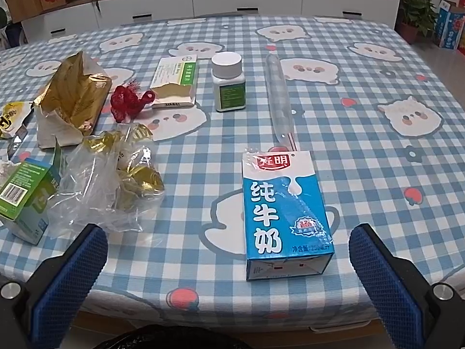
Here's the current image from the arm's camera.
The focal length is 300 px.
**Question:** In the real world, how long is the white pill bottle located at (225,64)? In m, please. Roughly is fine. Return JSON.
**Answer:** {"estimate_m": 0.07}

**Question:** I'd like to know the width of the white pill bottle located at (225,64). In m, please. Roughly is fine. Return JSON.
**Answer:** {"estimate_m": 0.04}

**Question:** 0.03 metres wide hole, the blue milk carton located at (285,215) pass or not
Return JSON.
**Answer:** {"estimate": false}

**Question:** closer to camera: the white pill bottle located at (225,64) or the blue milk carton located at (285,215)? Return JSON.
**Answer:** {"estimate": "blue milk carton"}

